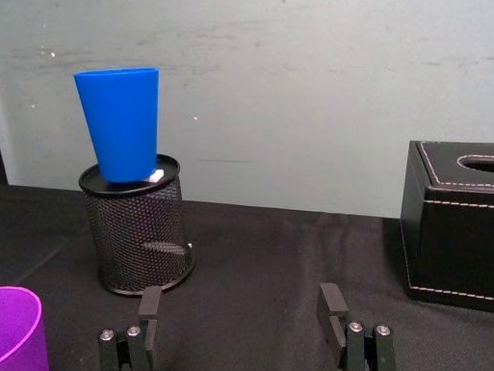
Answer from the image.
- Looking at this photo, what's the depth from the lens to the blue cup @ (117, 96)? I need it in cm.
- 26 centimeters
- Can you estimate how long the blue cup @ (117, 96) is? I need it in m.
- 0.08 meters
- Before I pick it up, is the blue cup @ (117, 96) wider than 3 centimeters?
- yes
